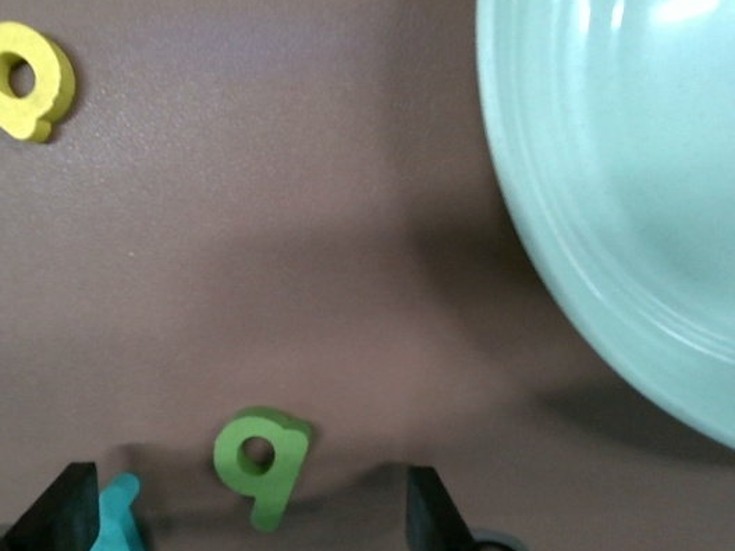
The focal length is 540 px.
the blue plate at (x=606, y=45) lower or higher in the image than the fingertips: higher
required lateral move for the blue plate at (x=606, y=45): right
